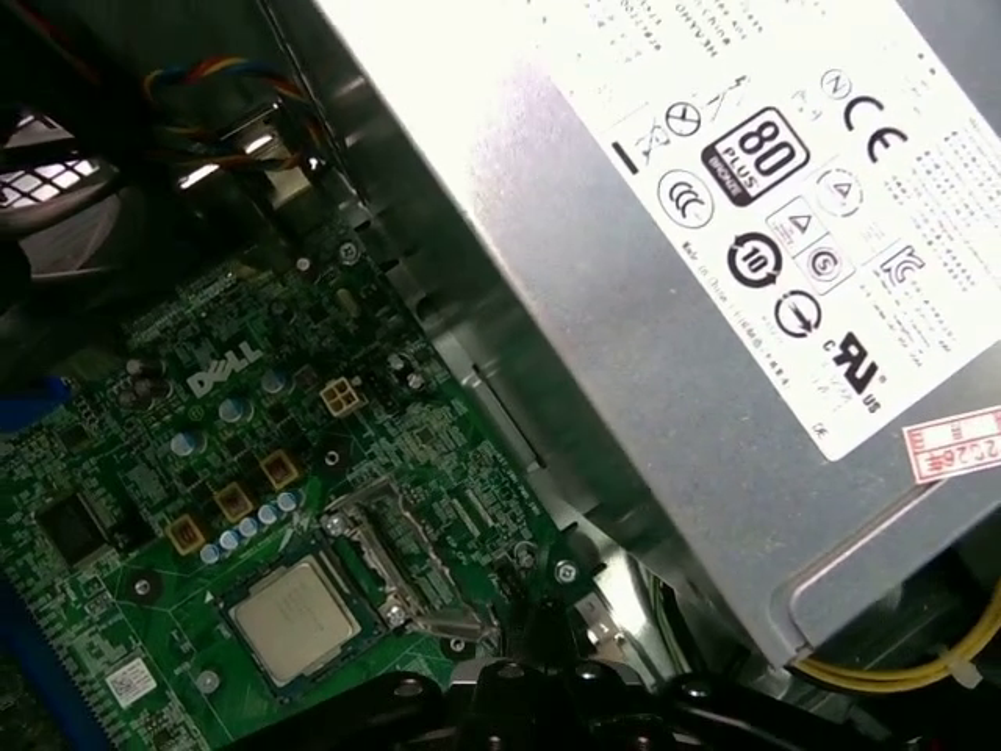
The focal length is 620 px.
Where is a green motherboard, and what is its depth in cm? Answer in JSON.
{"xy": [261, 517], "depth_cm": 20.0}
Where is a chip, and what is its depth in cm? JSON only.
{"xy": [68, 520], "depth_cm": 20.3}
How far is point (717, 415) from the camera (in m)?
0.073
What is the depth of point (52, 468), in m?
0.206
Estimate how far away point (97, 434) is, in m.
0.208
